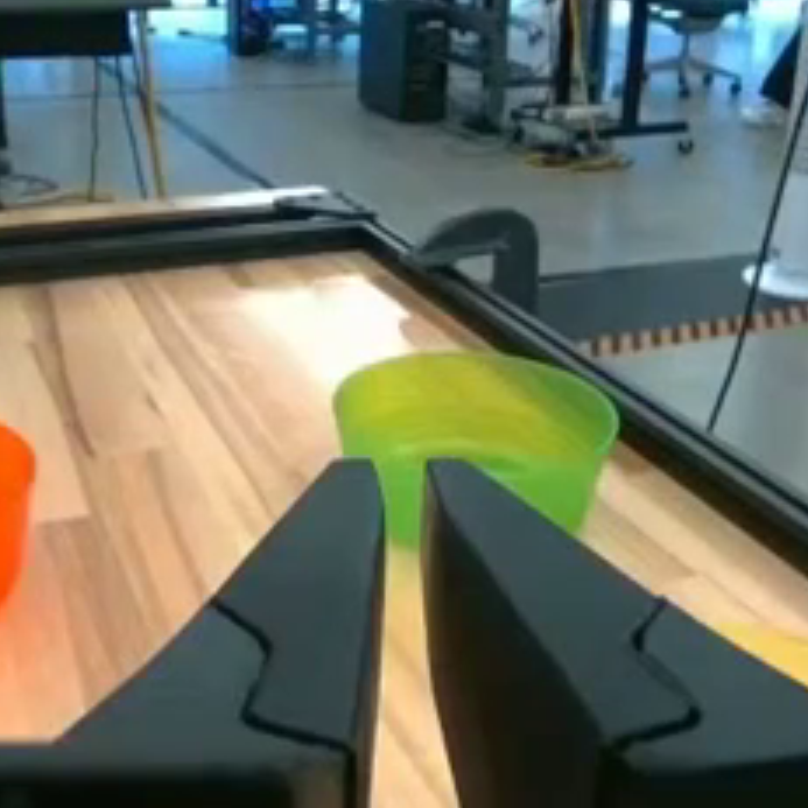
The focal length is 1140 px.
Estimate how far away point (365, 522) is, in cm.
8.9
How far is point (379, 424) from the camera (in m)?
0.504
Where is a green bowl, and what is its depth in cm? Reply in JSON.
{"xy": [480, 407], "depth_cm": 52.0}
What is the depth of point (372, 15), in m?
4.991
